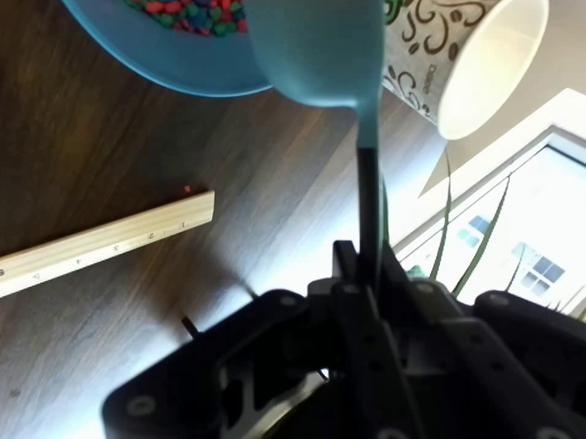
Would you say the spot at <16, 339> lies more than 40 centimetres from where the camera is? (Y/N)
N
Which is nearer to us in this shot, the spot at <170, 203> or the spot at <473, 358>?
The spot at <473, 358>
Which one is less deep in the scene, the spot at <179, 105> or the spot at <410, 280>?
The spot at <410, 280>
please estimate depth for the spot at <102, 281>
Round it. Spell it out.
Thirty-two centimetres
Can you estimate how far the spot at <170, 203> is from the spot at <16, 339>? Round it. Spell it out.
Fourteen centimetres
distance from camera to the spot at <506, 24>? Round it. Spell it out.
Twenty-six centimetres
